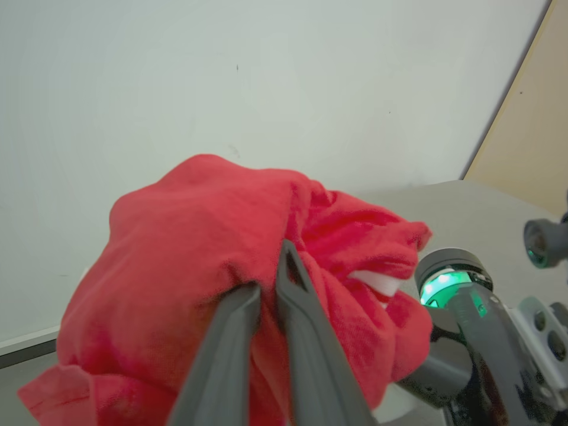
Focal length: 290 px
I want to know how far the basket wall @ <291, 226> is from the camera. Not in frame
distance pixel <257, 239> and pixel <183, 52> Roughly 50.4 cm
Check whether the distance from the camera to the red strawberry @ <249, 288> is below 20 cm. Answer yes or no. Not in view
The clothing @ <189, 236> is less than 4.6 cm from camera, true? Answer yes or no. No
